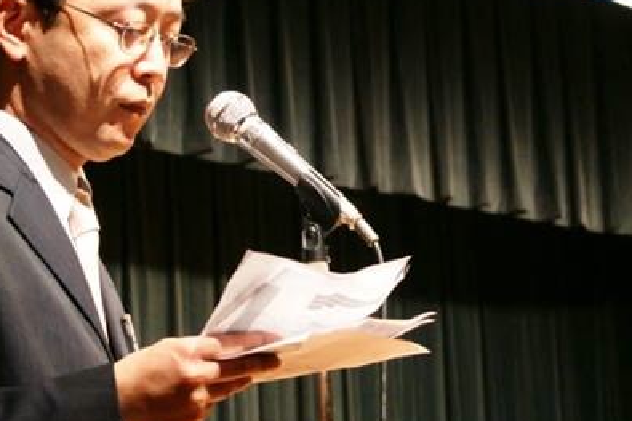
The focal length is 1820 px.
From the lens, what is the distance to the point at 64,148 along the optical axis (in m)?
1.71

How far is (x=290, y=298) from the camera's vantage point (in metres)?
1.44

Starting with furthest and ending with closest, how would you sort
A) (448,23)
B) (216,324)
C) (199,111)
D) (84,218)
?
(448,23) → (199,111) → (84,218) → (216,324)

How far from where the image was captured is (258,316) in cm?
143

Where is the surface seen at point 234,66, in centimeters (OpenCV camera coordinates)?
(-20, -35, 448)

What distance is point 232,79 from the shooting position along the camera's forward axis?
446 cm

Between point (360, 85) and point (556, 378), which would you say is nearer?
point (360, 85)

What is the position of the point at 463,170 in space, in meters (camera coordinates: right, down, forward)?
(0.41, -0.11, 5.02)

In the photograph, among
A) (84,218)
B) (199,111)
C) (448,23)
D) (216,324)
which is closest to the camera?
(216,324)

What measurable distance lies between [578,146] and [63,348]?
4.00m

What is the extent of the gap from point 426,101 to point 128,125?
3.29m

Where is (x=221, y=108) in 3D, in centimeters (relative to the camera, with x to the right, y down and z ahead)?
(-11, -12, 222)

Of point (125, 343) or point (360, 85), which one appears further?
point (360, 85)

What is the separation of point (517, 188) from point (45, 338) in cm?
371

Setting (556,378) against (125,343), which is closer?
(125,343)

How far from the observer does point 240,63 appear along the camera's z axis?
4487 millimetres

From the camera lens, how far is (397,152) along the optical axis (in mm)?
4862

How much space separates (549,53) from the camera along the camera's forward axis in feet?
17.8

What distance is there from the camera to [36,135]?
1.70 m

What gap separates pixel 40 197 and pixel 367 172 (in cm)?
316

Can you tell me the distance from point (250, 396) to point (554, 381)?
51.7 inches

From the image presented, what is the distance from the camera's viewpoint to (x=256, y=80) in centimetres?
450

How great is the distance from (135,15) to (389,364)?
3769 mm
